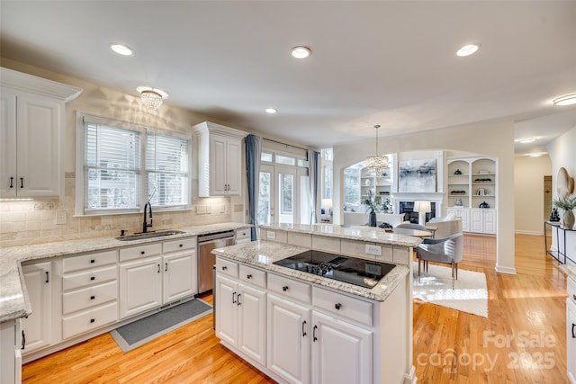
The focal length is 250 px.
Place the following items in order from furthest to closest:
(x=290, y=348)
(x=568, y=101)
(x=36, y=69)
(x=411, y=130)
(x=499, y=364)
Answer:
1. (x=411, y=130)
2. (x=568, y=101)
3. (x=36, y=69)
4. (x=499, y=364)
5. (x=290, y=348)

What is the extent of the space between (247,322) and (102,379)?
47.7 inches

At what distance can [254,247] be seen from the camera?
8.14 ft

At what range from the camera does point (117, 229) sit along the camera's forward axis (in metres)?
3.17

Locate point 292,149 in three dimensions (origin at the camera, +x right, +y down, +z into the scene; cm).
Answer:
(10, -104, 616)

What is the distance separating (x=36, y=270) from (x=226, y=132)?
2.78 metres

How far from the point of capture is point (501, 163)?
4.47m

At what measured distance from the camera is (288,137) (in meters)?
5.71

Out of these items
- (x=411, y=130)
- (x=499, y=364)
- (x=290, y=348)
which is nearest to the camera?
(x=290, y=348)

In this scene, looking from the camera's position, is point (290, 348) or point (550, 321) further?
point (550, 321)

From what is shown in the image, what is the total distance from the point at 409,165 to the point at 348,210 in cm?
262

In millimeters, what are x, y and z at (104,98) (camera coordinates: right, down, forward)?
(-2227, -1138, 3059)

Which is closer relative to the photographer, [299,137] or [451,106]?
[451,106]

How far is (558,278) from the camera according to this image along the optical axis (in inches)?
165

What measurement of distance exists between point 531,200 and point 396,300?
384 inches

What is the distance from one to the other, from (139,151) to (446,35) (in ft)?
11.8

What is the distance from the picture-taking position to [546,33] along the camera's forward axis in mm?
2004

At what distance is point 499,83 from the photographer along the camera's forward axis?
9.52 feet

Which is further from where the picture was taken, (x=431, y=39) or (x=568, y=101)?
(x=568, y=101)

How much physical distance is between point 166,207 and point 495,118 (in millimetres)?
5511

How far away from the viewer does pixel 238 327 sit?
6.98 feet

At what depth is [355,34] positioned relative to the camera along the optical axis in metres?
2.01

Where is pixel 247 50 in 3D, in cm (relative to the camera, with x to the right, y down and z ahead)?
(-37, -126, 225)
